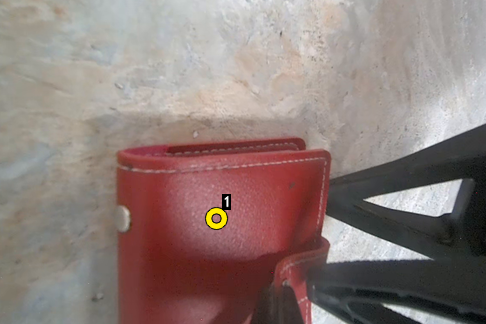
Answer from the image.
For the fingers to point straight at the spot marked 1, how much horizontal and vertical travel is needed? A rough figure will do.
0.02 m left and 0.03 m up.
